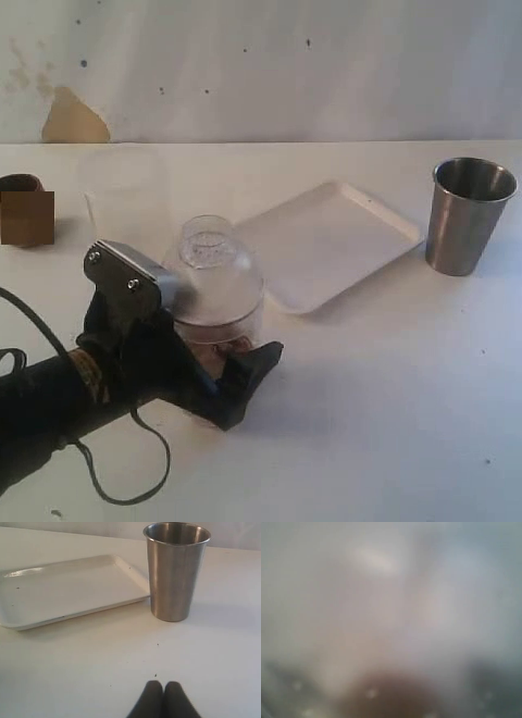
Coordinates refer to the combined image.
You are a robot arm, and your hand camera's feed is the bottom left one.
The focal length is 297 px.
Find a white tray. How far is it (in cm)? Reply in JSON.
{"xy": [64, 588], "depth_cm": 52.5}
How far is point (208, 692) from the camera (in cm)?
34.3
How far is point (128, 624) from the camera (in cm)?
44.8
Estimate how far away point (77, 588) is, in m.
0.529
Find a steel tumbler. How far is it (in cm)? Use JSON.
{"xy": [174, 568], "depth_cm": 38.2}
